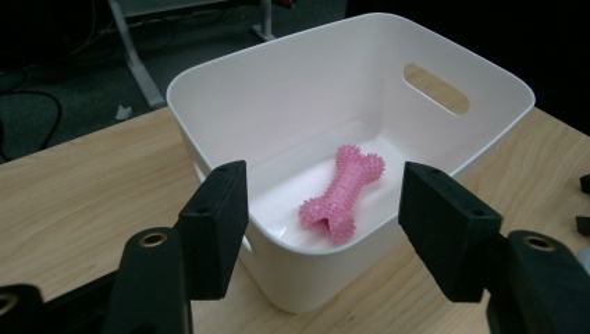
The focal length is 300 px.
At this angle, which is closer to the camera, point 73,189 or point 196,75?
point 196,75

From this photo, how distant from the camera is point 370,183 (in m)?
0.350

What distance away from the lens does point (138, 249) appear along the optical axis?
6.2 centimetres

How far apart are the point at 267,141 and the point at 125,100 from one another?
1365 millimetres

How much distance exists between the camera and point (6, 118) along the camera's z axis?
1295mm

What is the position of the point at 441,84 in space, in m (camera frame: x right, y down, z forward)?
(0.248, -0.141, 0.508)

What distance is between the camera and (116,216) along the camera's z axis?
306 mm

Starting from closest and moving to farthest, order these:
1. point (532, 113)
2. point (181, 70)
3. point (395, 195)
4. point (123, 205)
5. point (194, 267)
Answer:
point (194, 267), point (123, 205), point (395, 195), point (532, 113), point (181, 70)

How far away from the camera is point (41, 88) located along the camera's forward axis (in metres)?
1.433

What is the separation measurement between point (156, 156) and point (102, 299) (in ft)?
1.067

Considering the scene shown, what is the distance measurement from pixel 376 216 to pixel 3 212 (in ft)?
1.245

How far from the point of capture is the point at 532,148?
0.422 metres

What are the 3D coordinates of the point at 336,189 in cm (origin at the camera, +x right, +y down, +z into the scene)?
(4.2, 2.3, 31.0)

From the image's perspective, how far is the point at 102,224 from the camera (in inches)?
11.78

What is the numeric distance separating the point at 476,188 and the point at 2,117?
1.770 metres

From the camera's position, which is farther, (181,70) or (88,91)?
(181,70)

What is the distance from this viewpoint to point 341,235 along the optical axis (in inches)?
11.20

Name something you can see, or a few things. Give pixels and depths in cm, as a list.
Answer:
- white bin [299,77]: 31.0 cm
- pink spiky bone toy [343,192]: 30.8 cm
